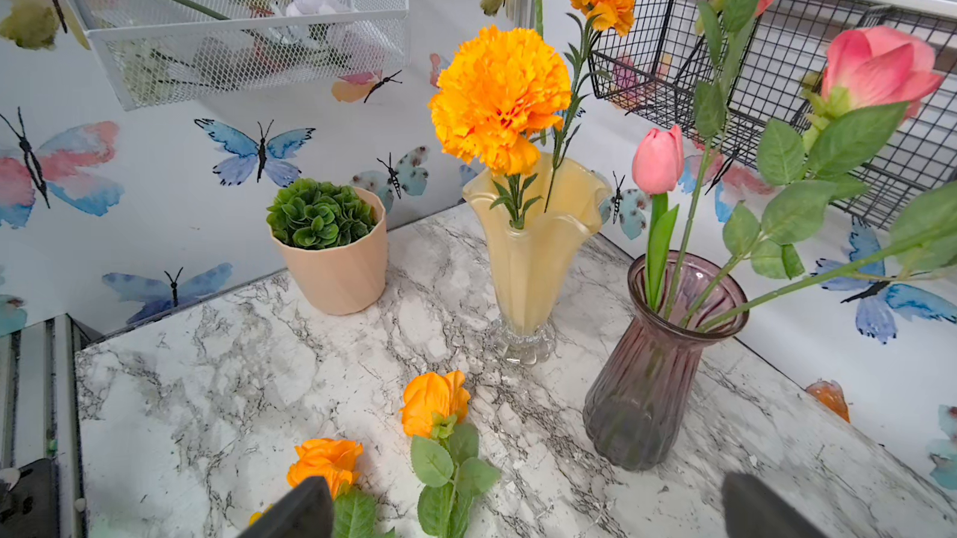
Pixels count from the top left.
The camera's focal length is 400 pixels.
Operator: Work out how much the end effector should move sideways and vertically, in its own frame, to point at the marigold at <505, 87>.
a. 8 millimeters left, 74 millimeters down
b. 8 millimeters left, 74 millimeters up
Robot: b
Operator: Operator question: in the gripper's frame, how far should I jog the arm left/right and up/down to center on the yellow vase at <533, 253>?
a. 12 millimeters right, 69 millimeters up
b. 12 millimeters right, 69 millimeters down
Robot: b
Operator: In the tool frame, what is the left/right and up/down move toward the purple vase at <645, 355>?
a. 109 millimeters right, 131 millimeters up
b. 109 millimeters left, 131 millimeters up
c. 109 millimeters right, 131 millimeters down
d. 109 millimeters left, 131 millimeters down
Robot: c
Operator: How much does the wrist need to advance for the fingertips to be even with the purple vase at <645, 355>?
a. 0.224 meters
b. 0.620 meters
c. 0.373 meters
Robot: a
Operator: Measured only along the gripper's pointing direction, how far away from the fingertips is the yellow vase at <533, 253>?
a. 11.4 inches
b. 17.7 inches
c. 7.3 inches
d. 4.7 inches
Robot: a
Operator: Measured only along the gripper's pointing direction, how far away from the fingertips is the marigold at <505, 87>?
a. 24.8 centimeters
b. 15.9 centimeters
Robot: b
